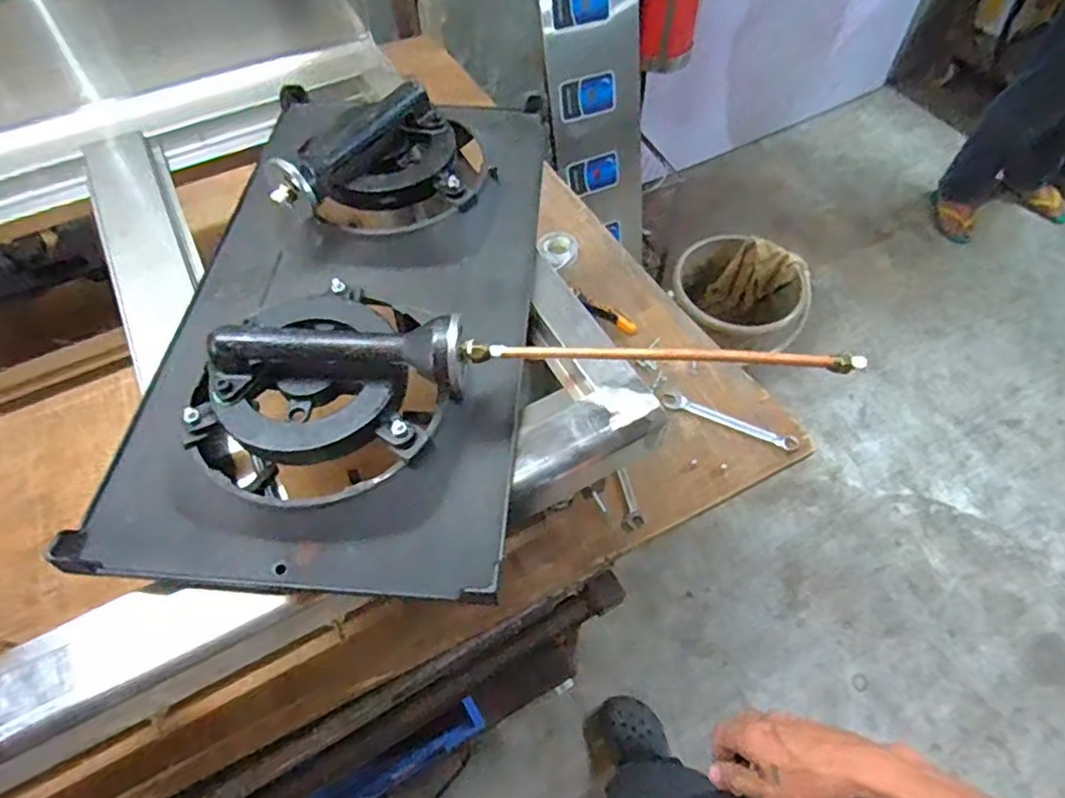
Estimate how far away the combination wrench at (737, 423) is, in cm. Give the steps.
Edges: (660, 396), (799, 446)
True size across the line of sight ≈ 19.4 cm
Apparent size = √((799 - 660)² + (446 - 396)²) = 148 px
Focal length ≈ 640 px
Depth = focal length · true size / apparent size = 640 · 19.4 / 148 = 83.9 cm
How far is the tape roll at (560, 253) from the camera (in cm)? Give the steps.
Edges: (538, 250), (578, 250)
True size across the line of sight ≈ 6.4 cm
Apparent size = 578 - 538 = 40 px
Depth = focal length · true size / apparent size = 640 · 6.4 / 40 = 102.4 cm
